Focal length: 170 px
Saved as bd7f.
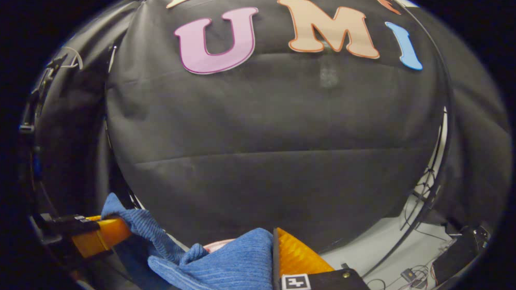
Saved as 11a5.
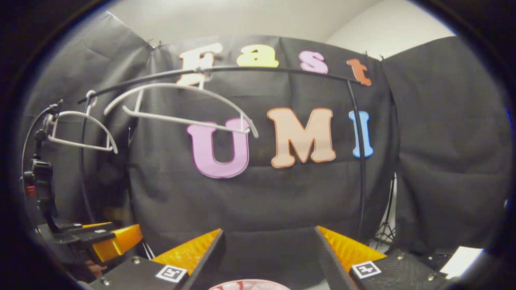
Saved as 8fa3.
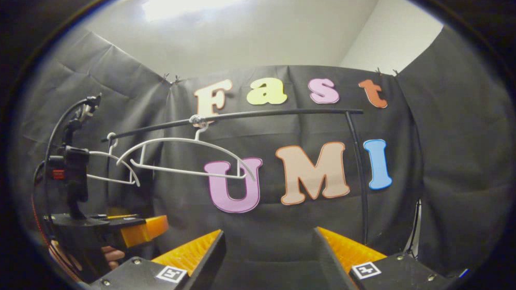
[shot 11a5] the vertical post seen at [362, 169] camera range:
44.8 centimeters
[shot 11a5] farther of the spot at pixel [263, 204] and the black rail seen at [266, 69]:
the spot at pixel [263, 204]
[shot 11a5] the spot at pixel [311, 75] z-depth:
45.2 centimeters
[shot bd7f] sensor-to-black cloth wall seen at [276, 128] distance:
49.2 centimeters
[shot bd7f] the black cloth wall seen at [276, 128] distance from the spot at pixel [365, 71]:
38.5 centimeters
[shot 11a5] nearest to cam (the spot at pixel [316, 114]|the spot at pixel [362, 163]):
the spot at pixel [362, 163]
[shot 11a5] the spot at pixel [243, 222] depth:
68.8 centimeters
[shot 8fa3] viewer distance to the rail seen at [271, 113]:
47.2 centimeters
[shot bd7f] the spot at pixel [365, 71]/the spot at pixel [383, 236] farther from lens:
the spot at pixel [383, 236]
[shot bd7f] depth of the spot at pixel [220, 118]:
49.4 centimeters
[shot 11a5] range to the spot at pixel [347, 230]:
72.8 centimeters
